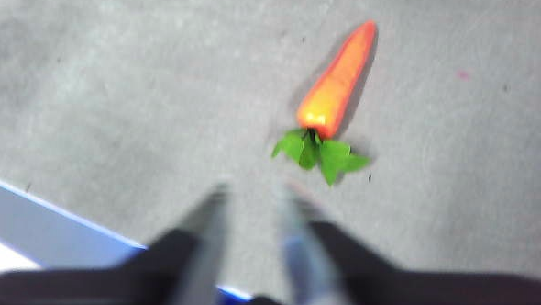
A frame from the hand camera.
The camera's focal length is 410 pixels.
would 0.4 m of forward travel leave the gripper short of the carrot seen at (322, 110)
[A] No
[B] Yes
[A] No

Does the carrot seen at (322, 110) sit on the left-hand side of the gripper in this picture?
[A] No
[B] Yes
[A] No

